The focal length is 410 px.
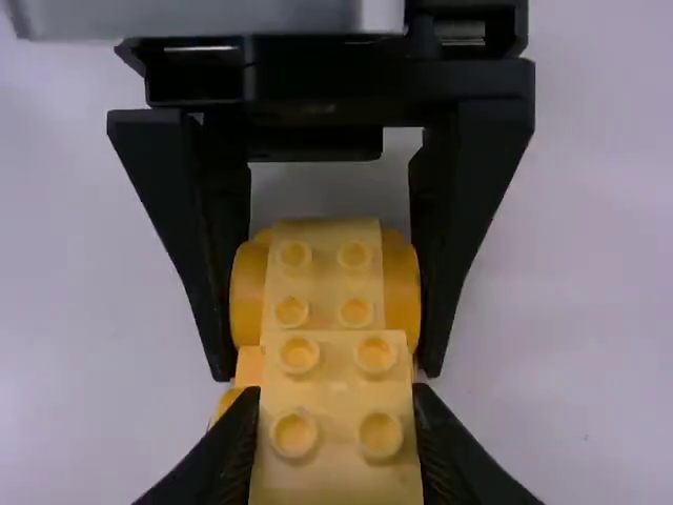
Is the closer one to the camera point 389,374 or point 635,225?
point 389,374

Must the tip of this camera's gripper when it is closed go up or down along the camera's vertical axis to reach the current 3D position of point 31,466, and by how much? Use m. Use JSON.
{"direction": "down", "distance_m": 0.029}

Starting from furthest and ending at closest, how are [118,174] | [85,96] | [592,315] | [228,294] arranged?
[85,96]
[118,174]
[592,315]
[228,294]

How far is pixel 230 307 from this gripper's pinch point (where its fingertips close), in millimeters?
42

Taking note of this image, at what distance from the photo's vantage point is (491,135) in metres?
0.095

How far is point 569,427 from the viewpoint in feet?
0.415

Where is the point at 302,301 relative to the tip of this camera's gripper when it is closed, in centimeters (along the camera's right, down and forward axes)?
(-1.0, -2.4, 1.0)

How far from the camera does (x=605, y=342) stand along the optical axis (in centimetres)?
13.9

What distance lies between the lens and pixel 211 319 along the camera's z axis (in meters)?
0.117

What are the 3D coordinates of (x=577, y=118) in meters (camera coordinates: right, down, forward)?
(0.113, -0.066, 0.193)

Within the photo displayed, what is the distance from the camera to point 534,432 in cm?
12.6

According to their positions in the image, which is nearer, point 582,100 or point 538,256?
point 538,256

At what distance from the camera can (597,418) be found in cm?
12.8

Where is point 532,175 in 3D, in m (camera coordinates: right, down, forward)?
(0.084, -0.035, 0.176)

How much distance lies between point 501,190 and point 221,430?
8.1cm

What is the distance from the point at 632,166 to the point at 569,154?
0.087 feet

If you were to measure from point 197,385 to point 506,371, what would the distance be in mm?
102

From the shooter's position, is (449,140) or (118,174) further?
(118,174)

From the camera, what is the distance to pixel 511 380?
134 millimetres

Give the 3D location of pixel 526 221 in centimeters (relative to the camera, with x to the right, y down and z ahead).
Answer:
(7.5, -1.4, 16.4)

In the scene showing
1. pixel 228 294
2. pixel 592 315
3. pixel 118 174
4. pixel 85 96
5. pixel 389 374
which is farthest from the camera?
pixel 85 96

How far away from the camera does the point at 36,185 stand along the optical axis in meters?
0.180

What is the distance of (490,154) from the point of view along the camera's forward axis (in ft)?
0.316

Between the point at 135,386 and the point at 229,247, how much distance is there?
0.060m

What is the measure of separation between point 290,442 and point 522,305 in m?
0.102

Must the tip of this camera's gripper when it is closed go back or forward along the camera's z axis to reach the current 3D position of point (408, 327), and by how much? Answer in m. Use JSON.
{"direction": "forward", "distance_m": 0.018}

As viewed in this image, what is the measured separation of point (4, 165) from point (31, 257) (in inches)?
2.26
